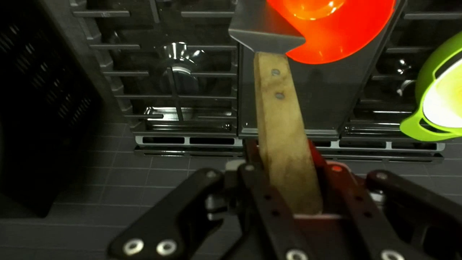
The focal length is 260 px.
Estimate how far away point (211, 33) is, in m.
0.426
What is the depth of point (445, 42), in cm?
38.2
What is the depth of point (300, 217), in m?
0.096
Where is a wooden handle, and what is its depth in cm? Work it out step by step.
Position in the image: (284, 151)
Edge pixels: (258, 140), (304, 128)
Apparent size = √((304 − 258)² + (140 − 128)²) = 48 px
Real size ≈ 2.8 cm
Distance = focal length × real size / apparent size = 260 × 2.8 / 48 = 15.2 cm
